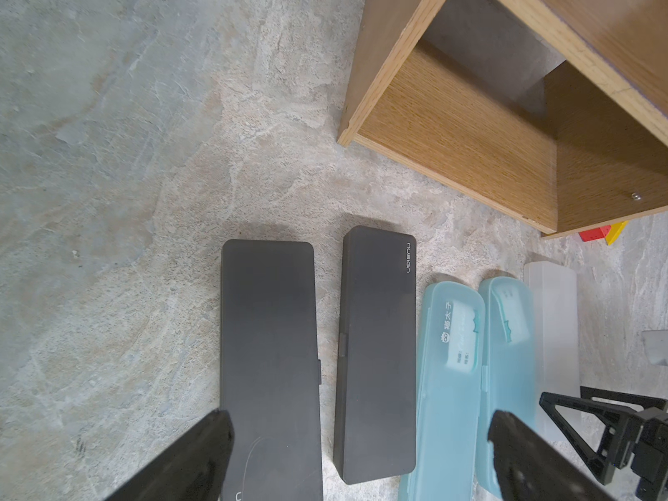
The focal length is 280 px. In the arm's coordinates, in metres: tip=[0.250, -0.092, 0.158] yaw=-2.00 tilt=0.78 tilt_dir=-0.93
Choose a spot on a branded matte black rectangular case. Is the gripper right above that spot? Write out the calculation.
Branded matte black rectangular case: at (374, 411)
Spot straight below the gripper: (290, 366)
Offset right in the picture ≈ 0.070 m
Offset up in the picture ≈ -0.038 m
Picture right, in the arm's axes = (cos(yaw), sin(yaw)) = (cos(-2.00), sin(-2.00)) = (-0.416, -0.909)
Picture up, in the arm's axes = (-sin(yaw), cos(yaw)) = (0.909, -0.416)
Move = offset right × picture right + offset up × picture up = 0.070 × (-0.416, -0.909) + (-0.038) × (0.909, -0.416) = (-0.064, -0.048) m
Goal = tip + move = (0.250, -0.092) + (-0.064, -0.048) = (0.186, -0.140) m
Distance to move = √((-0.064)² + (-0.048)²) = 0.080 m
Lined up (within 0.02 m)? 0.080 ≥ 0.02, so no
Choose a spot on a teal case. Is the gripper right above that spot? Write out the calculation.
Teal case: at (508, 347)
Spot straight below the gripper: (290, 366)
Offset right in the picture ≈ 0.239 m
Offset up in the picture ≈ 0.003 m
Picture right, in the arm's axes = (cos(yaw), sin(yaw)) = (cos(-2.00), sin(-2.00)) = (-0.416, -0.909)
Picture up, in the arm's axes = (-sin(yaw), cos(yaw)) = (0.909, -0.416)
Move = offset right × picture right + offset up × picture up = 0.239 × (-0.416, -0.909) + 0.003 × (0.909, -0.416) = (-0.097, -0.218) m
Goal = tip + move = (0.250, -0.092) + (-0.097, -0.218) = (0.153, -0.310) m
Distance to move = √((-0.097)² + (-0.218)²) = 0.239 m
Lined up (within 0.02 m)? 0.239 ≥ 0.02, so no
